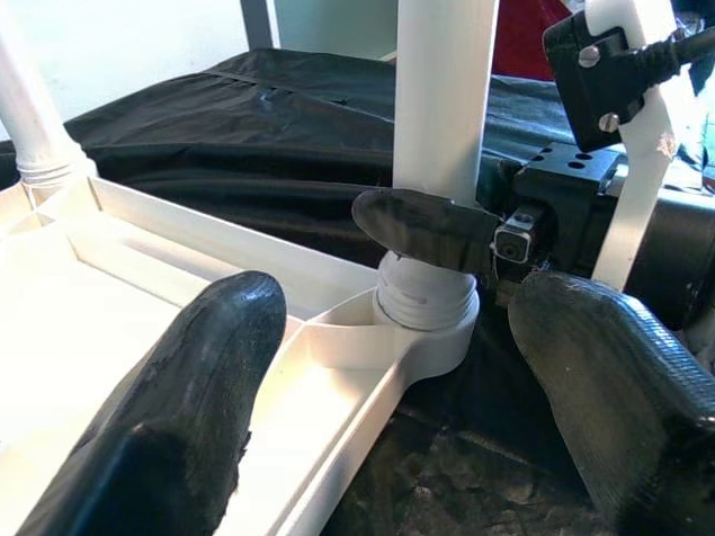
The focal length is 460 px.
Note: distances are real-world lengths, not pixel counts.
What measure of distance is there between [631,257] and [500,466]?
0.337 ft

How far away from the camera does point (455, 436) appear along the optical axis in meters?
0.204

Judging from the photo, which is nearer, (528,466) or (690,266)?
(690,266)

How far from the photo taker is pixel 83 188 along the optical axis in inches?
12.96

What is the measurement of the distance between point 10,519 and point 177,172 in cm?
26.1

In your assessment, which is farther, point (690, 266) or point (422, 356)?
point (422, 356)

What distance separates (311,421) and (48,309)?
0.181 meters

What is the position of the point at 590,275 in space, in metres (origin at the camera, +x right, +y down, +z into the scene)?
(0.081, 0.002, 0.157)

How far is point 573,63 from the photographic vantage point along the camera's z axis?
0.455 ft

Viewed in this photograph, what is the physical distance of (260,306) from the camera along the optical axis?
87 mm

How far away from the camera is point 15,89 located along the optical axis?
0.962 feet

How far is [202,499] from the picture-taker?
6.3 cm

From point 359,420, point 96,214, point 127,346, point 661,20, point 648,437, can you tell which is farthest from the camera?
point 96,214

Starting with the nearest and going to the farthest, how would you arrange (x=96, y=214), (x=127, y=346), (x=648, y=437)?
1. (x=648, y=437)
2. (x=127, y=346)
3. (x=96, y=214)

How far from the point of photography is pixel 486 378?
0.225m

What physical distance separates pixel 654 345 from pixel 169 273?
0.244 metres

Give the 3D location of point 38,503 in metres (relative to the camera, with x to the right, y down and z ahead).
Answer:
(-0.039, 0.029, 0.057)

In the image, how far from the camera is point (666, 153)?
13.4cm

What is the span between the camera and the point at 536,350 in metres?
0.089

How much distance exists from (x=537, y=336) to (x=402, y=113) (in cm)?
11.3

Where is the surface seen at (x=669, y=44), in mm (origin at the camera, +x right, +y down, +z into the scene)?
(86, -61, 124)
